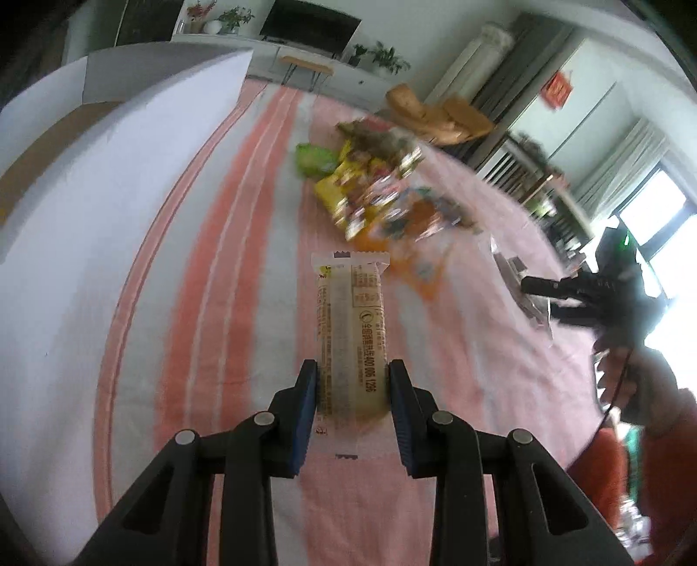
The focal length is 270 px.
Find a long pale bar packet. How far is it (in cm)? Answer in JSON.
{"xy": [352, 399], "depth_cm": 11.1}
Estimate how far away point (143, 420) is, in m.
0.096
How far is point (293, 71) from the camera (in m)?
1.783
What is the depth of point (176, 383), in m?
0.116
